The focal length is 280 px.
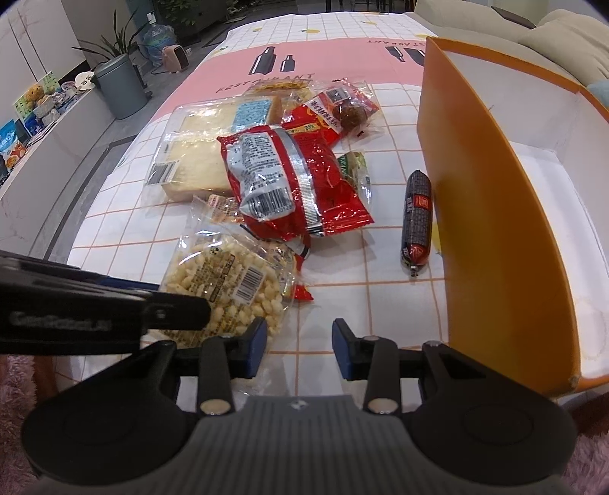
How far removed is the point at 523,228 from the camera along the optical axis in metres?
0.089

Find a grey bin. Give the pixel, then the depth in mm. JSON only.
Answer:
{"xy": [120, 87], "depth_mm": 1232}

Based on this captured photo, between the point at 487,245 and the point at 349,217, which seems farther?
the point at 349,217

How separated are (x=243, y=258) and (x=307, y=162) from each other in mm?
80

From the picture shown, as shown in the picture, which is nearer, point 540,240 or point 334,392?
point 540,240

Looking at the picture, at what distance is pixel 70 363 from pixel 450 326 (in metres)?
0.323

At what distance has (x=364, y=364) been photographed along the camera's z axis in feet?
0.292

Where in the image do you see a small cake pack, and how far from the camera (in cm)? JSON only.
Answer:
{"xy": [348, 110], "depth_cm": 25.9}

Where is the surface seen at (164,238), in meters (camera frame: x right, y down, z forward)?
(-0.128, -0.017, 0.249)

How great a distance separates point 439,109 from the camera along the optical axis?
191 mm

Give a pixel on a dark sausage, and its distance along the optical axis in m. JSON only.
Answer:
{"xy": [416, 216], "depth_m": 0.198}

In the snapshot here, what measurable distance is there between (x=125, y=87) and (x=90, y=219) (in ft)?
5.180

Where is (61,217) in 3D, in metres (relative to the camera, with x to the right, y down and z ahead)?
(-1.123, -0.189, 0.989)

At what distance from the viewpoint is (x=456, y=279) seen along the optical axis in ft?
0.554

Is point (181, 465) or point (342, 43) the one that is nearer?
point (181, 465)

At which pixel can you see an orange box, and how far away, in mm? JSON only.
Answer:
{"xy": [495, 213], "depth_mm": 114}

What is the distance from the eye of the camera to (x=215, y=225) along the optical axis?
0.183 m

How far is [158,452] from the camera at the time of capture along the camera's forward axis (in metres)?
0.039

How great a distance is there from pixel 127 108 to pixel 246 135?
175.1 cm

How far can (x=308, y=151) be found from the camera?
0.195 m

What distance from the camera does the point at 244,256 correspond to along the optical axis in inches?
6.55
